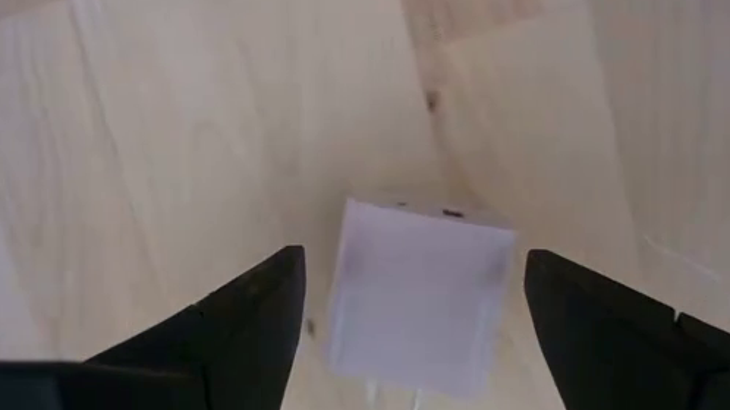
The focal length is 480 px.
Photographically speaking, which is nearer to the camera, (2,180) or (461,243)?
(461,243)

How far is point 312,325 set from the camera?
0.476ft

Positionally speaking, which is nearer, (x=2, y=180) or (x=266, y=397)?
(x=266, y=397)

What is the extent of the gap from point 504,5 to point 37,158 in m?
0.146

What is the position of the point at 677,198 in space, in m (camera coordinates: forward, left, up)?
(0.129, -0.085, 0.002)

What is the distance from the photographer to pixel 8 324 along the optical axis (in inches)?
6.12

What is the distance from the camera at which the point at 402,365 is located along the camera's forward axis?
4.54 inches

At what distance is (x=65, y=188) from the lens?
14.5 cm

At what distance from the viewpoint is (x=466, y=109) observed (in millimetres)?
130

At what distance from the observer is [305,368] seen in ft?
0.484

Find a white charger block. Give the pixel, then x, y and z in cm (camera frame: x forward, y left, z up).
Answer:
(415, 296), at (11.2, -1.2, -2.1)

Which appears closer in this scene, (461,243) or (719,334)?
(719,334)

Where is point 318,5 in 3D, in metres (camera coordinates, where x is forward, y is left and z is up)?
(0.129, 0.013, 0.055)

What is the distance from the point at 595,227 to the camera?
13.2cm

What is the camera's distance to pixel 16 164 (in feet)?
0.477

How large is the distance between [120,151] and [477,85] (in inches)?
4.19

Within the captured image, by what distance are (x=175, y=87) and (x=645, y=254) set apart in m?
0.142

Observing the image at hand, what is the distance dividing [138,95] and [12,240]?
0.213 ft
